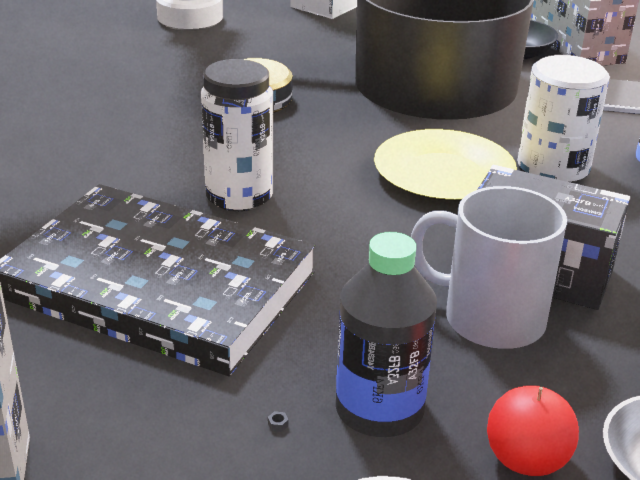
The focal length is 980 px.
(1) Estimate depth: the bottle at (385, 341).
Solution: 638 millimetres
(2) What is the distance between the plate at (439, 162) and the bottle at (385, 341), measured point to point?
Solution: 406 millimetres
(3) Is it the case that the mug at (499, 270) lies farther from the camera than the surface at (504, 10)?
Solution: no
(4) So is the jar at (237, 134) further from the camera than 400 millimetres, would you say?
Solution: yes
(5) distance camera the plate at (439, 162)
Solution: 1008 millimetres
